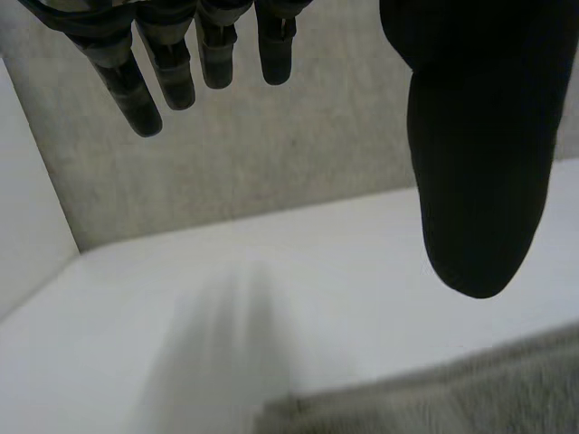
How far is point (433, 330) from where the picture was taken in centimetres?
24.3 cm
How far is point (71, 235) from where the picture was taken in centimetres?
52.9 cm
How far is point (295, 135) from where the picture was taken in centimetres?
53.0 cm
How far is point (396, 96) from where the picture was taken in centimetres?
52.3 cm
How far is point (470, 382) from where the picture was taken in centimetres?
19.8 cm
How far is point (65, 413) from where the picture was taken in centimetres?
22.8 cm
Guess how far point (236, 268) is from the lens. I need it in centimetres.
39.3 cm
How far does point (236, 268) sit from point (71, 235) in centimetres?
30.4 cm
